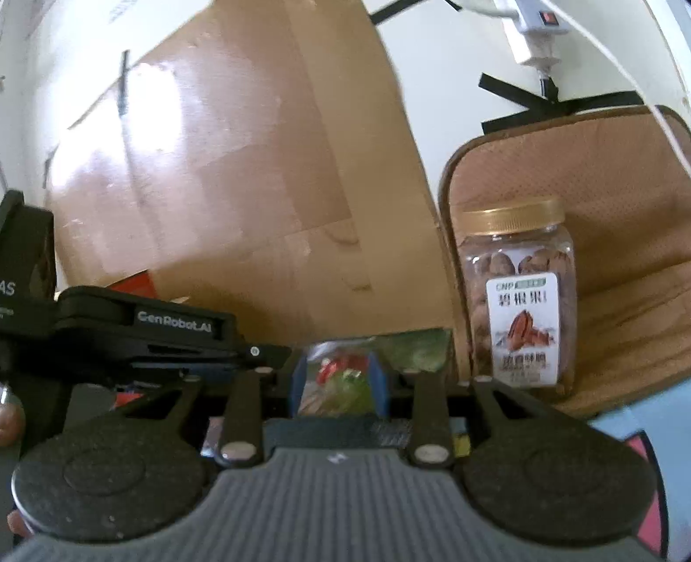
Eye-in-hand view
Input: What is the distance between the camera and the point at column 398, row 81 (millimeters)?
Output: 295 mm
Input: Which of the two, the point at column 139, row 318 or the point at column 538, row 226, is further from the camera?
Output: the point at column 538, row 226
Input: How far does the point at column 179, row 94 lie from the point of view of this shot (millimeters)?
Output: 353 mm
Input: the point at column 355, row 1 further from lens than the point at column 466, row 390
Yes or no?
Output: yes
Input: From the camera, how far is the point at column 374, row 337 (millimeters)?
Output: 292 mm
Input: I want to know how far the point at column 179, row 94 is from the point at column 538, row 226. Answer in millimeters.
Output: 451 mm
